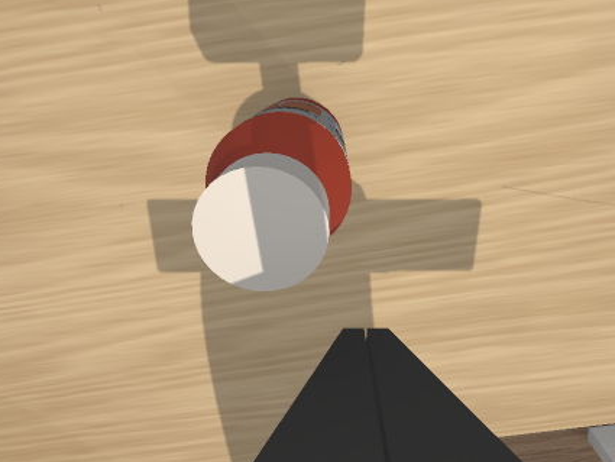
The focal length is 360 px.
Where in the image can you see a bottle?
(274,196)

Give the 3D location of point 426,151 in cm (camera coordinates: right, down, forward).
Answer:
(5.8, -4.0, 16.8)

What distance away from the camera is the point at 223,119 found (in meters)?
0.168

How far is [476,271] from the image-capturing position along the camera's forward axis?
0.194 m

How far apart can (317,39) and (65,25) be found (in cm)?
10.7

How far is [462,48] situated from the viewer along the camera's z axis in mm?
147

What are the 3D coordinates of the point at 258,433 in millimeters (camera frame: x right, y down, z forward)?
(-28, 125, 252)

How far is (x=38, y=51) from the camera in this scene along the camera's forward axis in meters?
0.161

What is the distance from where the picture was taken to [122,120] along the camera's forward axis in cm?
17.2

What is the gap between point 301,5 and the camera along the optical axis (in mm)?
145

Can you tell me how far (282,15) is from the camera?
0.484 ft

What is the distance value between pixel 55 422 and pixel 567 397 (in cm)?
31.7

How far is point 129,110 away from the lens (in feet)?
0.557
